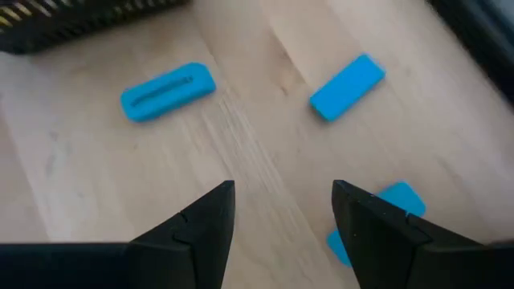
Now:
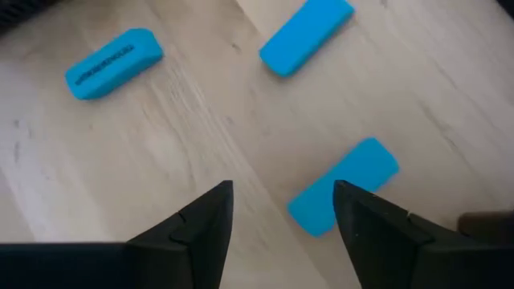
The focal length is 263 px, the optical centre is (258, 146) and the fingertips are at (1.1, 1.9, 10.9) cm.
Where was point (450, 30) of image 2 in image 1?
[462, 103]
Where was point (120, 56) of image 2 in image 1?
[178, 85]
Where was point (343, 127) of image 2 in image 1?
[376, 170]
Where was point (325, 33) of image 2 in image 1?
[366, 89]
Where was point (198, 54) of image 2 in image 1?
[249, 91]
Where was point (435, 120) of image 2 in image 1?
[449, 170]
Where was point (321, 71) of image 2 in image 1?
[358, 120]
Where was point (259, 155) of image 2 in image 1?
[301, 187]
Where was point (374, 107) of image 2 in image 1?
[402, 156]
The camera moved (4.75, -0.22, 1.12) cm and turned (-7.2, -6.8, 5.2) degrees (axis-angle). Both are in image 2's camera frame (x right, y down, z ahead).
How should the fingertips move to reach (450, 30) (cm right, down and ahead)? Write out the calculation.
In image 1: (462, 103)
Lens distortion: small
With the camera's turn undone = (462, 103) rotated by (7.2, 6.8, -5.2) degrees = (519, 38)
Disparity in x = 519 - 450 = 69 px
Pixels from centre = 519 - 258 = 261 px
Depth = (focal length · move right - pixels from centre · move ahead) / disparity = (263 · 4.75 - 261 · 1.12) / 69 = (1249.25 - 292.32) / 69 = 956.93 / 69 = 13.9 cm
Right of the camera ≈ 10.3 cm
Down from the camera ≈ -6.2 cm
From the fingertips = (right, down, depth) - fingertips = (10.3, -6.2, 13.9) - (1.1, 1.9, 10.9) = (9.2, -8.1, 3.0) cm
Between the fingers? no
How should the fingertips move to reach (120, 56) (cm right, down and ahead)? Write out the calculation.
In image 1: (178, 85)
Lens distortion: small
With the camera's turn undone = (178, 85) rotated by (7.2, 6.8, -5.2) degrees = (202, 58)
Disparity in x = 202 - 120 = 82 px
Pixels from centre = 202 - 258 = -56 px
Depth = (focal length · move right - pixels from centre · move ahead) / disparity = (263 · 4.75 - (-56) · 1.12) / 82 = (1249.25 - (-62.72)) / 82 = 1311.97 / 82 = 16.0 cm
Right of the camera = (x - centre x) · depth / focal length = (120 - 258) · 16.0 / 263 = -8.4 cm
Down from the camera = (y - centre y) · depth / focal length = (56 - 146) · 16.0 / 263 = -5.5 cm
From the fingertips = (right, down, depth) - fingertips = (-8.4, -5.5, 16.0) - (1.1, 1.9, 10.9) = (-9.5, -7.4, 5.1) cm
Between the fingers? no
